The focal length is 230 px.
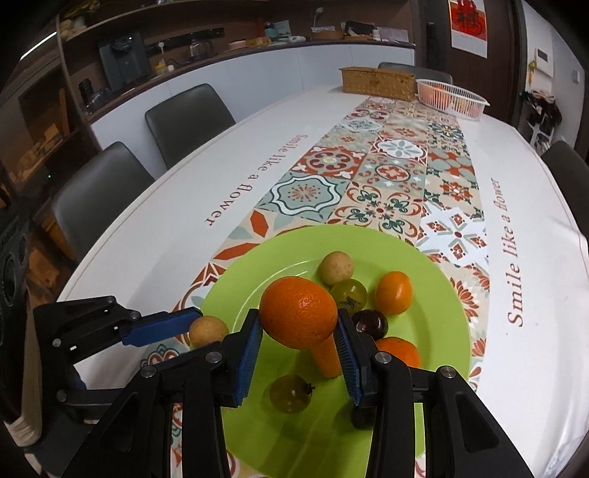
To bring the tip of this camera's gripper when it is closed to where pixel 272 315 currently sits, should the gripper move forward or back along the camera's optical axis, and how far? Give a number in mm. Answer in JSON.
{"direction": "back", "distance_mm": 27}

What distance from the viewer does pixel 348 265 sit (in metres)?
0.178

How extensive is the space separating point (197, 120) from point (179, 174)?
22.99 inches

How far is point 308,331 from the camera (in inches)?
3.88

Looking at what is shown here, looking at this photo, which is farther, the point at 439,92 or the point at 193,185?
the point at 439,92

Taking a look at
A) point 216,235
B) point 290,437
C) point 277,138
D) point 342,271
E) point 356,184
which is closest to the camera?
point 290,437

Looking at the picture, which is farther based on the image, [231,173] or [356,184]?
[231,173]

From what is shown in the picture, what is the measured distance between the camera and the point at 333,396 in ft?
0.446

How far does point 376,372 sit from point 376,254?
0.134 m

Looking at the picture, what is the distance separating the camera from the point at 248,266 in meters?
0.201

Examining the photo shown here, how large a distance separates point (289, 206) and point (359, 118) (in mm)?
349

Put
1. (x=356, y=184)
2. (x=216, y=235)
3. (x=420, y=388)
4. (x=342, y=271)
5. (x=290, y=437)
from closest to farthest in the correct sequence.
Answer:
(x=420, y=388) < (x=290, y=437) < (x=342, y=271) < (x=216, y=235) < (x=356, y=184)

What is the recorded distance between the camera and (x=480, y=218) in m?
0.221

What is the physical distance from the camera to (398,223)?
233 millimetres

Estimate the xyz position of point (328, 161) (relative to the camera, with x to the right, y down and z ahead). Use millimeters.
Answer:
(48, -143, 333)

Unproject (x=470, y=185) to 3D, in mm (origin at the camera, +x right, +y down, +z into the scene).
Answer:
(262, -103, 261)

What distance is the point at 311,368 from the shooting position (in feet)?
0.496

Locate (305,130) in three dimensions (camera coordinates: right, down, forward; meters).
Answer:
(0.015, -0.262, 0.433)

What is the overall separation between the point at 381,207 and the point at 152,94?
99.8cm

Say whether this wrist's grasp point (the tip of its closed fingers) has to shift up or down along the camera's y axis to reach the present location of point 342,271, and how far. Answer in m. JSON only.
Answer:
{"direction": "up", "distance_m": 0.022}

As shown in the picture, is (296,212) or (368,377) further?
(296,212)

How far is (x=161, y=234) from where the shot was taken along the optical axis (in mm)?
286

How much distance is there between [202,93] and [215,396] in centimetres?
111.1

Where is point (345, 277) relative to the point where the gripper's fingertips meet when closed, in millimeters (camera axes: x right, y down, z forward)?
(36, -17, 47)

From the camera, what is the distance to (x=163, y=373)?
6.8 centimetres

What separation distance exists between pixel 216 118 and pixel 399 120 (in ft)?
2.574

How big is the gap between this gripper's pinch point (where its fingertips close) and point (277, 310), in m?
0.032
